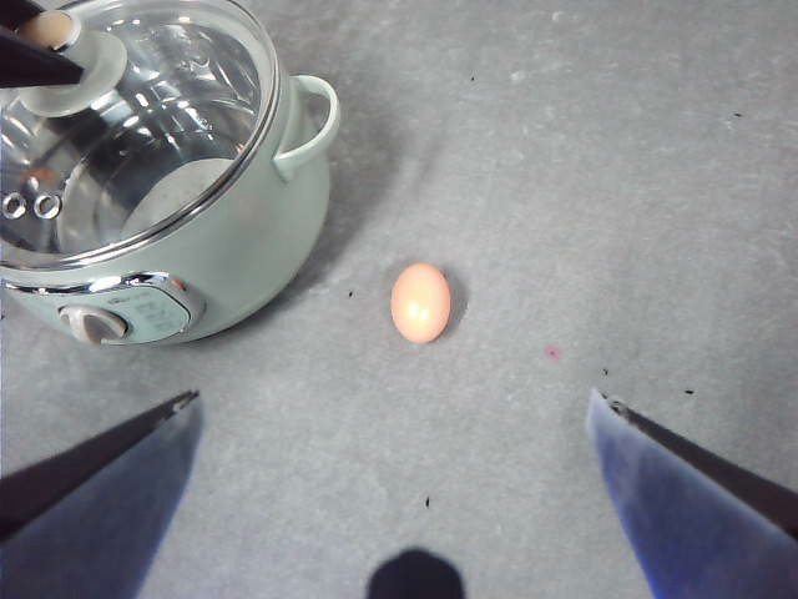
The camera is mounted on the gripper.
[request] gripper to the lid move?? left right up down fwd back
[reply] The lid is 0.233 m to the left, 0.014 m up and 0.346 m forward.
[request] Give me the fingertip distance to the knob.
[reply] Close to 0.294 m.
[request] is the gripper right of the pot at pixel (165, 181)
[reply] Yep.
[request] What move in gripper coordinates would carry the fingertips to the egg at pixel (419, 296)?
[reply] Using the gripper's own axes, the move from the fingertips to the egg at pixel (419, 296) is 0.008 m to the right, 0.067 m down and 0.246 m forward.
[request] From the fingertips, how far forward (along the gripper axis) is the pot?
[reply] About 0.369 m.
